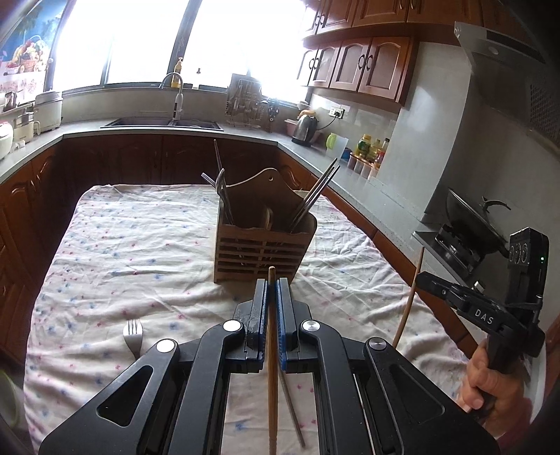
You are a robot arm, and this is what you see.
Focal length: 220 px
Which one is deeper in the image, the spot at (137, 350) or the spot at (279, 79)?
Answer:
That's the spot at (279, 79).
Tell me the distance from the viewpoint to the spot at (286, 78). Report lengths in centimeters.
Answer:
Roughly 168.4cm.
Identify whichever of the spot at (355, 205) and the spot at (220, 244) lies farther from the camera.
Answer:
The farther one is the spot at (355, 205).
